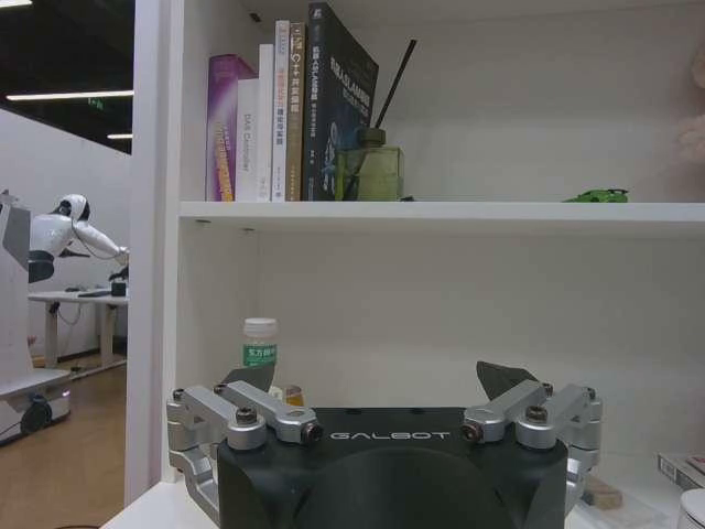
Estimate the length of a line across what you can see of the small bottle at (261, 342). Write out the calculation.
Actual size ≈ 3.9 cm
Edges: (243, 342), (275, 342)
Apparent size = 275 - 243 = 32 px
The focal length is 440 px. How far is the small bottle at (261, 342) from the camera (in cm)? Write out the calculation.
Depth = focal length × actual size / apparent size = 440 × 3.9 / 32 = 53.6 cm
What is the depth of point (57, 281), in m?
3.746
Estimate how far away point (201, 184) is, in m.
0.568
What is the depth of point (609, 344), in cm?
64.9
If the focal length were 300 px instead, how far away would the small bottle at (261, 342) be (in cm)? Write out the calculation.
Depth = focal length × actual size / apparent size = 300 × 3.9 / 32 = 36.6 cm
